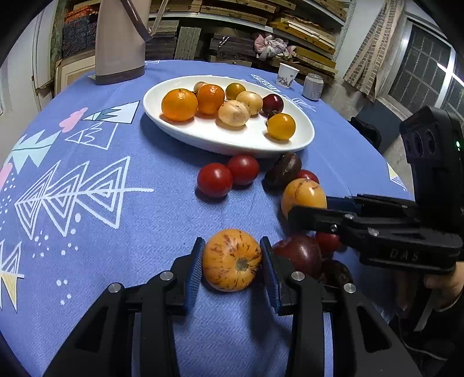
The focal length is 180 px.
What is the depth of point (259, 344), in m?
0.089
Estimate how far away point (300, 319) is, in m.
0.052
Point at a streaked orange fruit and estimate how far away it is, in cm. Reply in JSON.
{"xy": [231, 259], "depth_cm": 9.7}
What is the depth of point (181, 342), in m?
0.081
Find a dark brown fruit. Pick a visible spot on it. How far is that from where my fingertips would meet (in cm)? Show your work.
Where the fingertips would meet: at (232, 244), depth ~ 13.1 cm
Dark brown fruit: at (282, 171), depth ~ 15.7 cm
Ahead = object depth - fingertip depth = 15.7 - 13.1 = 2.6 cm
Right of the fingertips ~ 4.6 cm
Down from the fingertips ~ -5.9 cm
Distance = sqrt(ahead**2 + right**2 + down**2) = sqrt(2.6**2 + 4.6**2 + (-5.9)**2) = 7.9 cm
